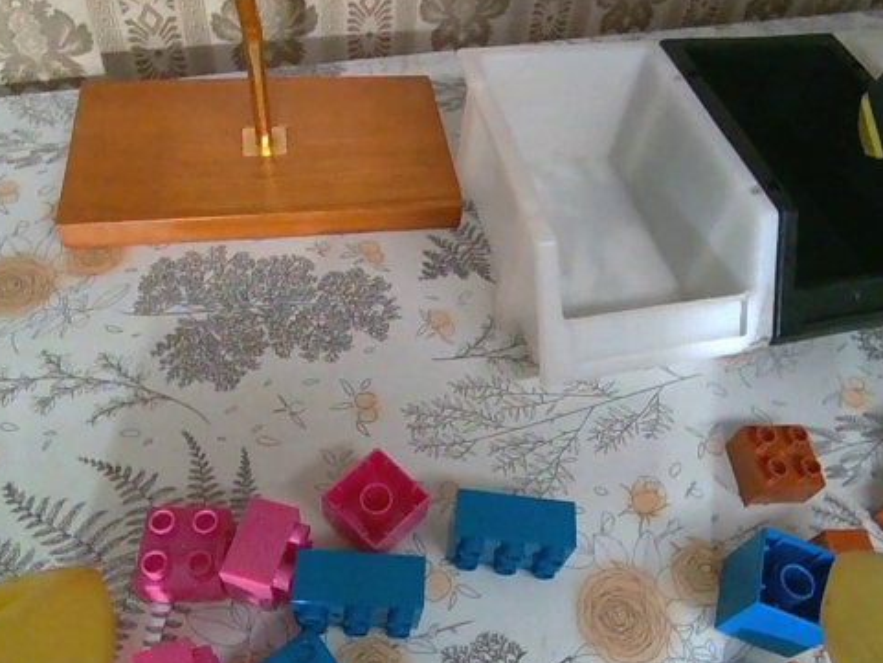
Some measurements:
Question: If the image were spun a whole turn in its own plane, would the orange brick seen at (777, 465) lie to the left or right of the magenta brick seen at (375, 502)?
Answer: right

Question: Which should a helper touch first if told to work through the objects from right to left in this photo, the magenta brick seen at (375, 502) or the orange brick seen at (777, 465)?
Answer: the orange brick

